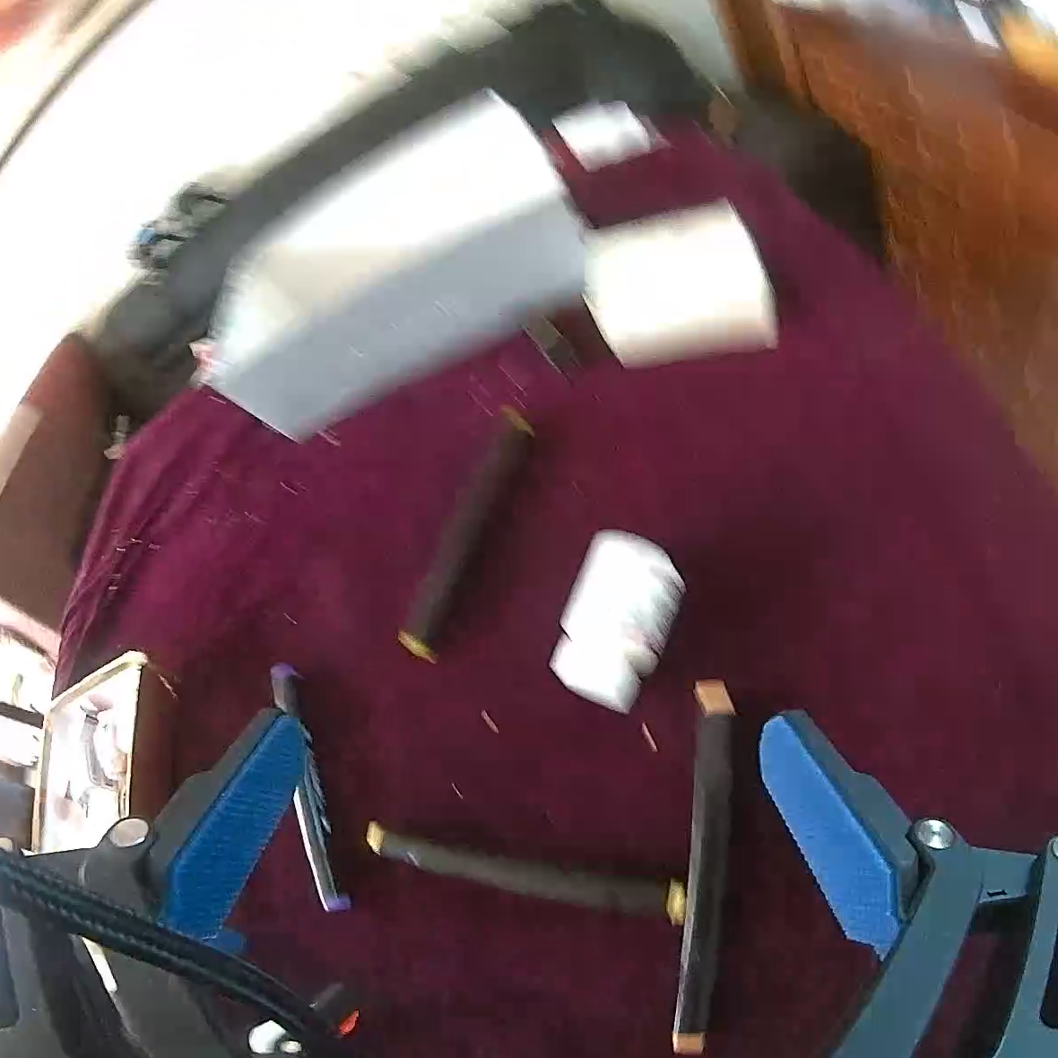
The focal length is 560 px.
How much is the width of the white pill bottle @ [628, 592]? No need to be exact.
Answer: Approx. 0.05 metres.
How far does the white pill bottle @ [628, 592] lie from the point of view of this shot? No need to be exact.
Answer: Approx. 0.24 metres.
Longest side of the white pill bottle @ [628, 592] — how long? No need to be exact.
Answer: Approx. 0.08 metres.
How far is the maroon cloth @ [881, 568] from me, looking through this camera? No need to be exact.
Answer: Approx. 0.23 metres.
